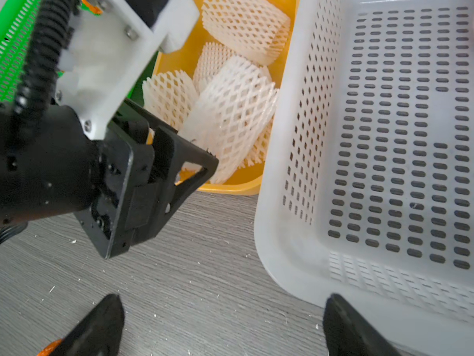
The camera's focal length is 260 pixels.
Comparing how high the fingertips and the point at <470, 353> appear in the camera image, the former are higher.
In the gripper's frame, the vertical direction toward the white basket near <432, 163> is down.
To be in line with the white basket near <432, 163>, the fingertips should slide 188 millimeters to the right.
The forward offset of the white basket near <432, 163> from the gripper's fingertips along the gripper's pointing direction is 151 millimeters.
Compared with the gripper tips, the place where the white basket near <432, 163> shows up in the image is higher.
